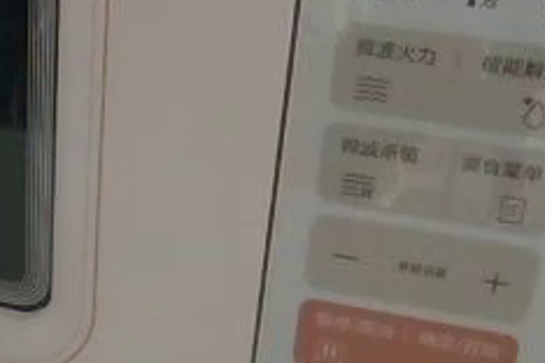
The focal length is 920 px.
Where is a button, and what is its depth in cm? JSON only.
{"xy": [446, 273], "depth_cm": 23.8}
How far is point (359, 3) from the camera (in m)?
0.220
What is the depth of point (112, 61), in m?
0.242
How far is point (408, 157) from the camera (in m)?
0.230
